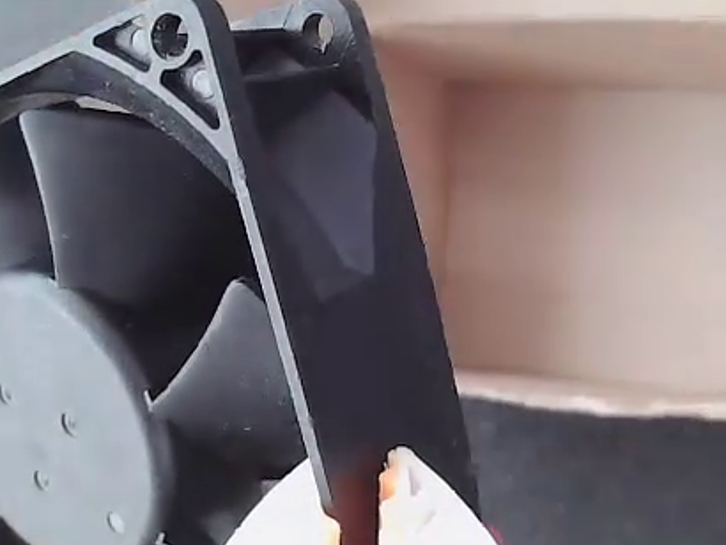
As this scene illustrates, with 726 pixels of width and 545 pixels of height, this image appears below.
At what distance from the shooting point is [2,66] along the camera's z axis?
0.602 metres

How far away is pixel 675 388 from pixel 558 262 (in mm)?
72

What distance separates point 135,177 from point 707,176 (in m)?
0.270

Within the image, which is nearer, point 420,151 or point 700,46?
point 700,46

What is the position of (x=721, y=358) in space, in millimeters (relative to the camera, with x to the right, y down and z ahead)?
(141, 32, 359)

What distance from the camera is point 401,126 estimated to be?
0.380m

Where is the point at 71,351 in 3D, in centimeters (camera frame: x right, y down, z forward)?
(-5.1, 1.4, 16.6)

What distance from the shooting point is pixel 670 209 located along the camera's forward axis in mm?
375

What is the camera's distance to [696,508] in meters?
0.362

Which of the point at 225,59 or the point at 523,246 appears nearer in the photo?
the point at 225,59

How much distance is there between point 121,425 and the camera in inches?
6.44

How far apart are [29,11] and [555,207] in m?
0.388

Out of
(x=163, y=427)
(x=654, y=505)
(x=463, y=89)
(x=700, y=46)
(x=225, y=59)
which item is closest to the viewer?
(x=225, y=59)

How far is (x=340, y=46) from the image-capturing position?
0.159 metres

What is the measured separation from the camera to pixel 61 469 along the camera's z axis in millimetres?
176

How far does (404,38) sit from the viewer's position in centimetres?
34.5

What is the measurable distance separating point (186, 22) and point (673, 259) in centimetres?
28.2

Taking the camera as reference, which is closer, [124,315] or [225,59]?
[225,59]

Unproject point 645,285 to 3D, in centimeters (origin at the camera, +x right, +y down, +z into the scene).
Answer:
(11.3, 0.5, 37.7)

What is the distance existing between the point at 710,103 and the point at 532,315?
0.386ft

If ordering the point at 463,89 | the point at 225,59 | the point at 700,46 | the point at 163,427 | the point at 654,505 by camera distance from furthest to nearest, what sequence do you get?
1. the point at 463,89
2. the point at 654,505
3. the point at 700,46
4. the point at 163,427
5. the point at 225,59

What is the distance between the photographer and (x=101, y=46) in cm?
14.6

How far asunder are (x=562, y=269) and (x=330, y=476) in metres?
0.275
